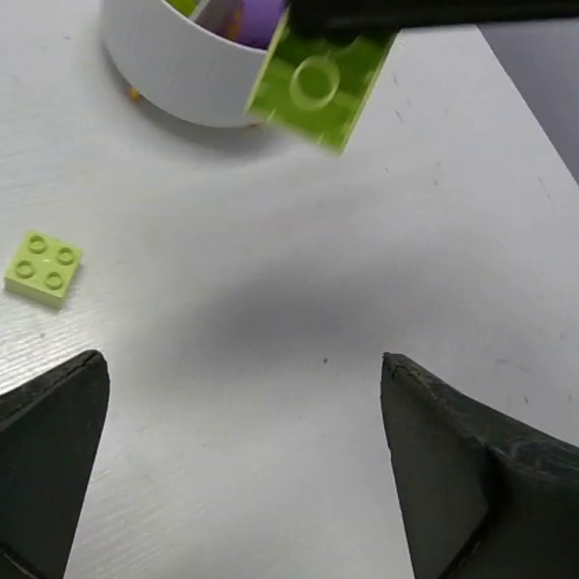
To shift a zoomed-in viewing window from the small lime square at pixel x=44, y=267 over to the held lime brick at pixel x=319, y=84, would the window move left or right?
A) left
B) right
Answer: B)
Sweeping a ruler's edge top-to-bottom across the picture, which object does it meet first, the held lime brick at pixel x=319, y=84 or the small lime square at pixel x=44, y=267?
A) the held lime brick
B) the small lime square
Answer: A)
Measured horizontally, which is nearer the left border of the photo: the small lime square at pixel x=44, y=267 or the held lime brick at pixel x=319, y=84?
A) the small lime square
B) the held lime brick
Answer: A)
